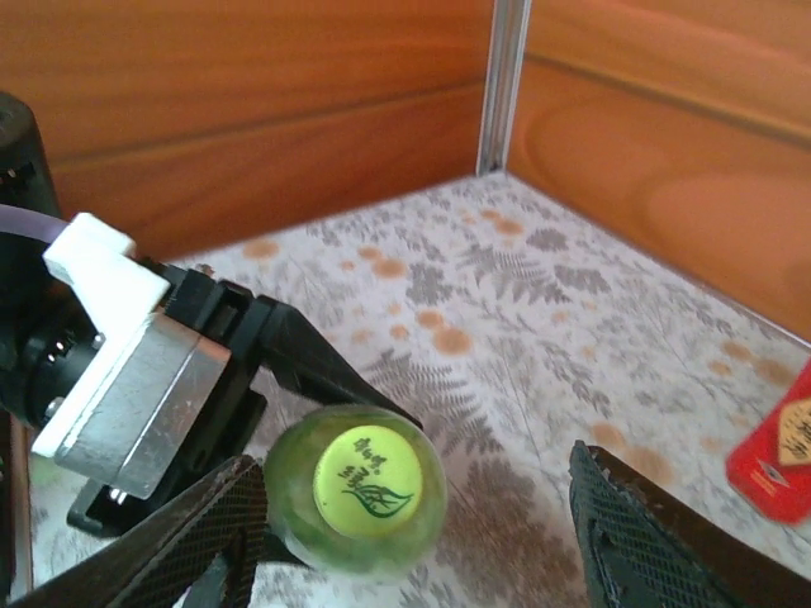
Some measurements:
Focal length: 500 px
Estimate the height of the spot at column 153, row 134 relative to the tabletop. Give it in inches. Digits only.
5.4
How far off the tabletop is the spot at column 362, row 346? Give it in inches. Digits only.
0.0
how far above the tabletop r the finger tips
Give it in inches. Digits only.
10.9
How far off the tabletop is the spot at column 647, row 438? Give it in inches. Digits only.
0.0
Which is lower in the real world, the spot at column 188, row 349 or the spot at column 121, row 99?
spot at column 121, row 99
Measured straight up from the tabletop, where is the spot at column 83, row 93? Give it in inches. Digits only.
7.6
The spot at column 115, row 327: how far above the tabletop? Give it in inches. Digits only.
10.8
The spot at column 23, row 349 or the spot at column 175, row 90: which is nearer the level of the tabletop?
spot at column 175, row 90
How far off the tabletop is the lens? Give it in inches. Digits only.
14.3
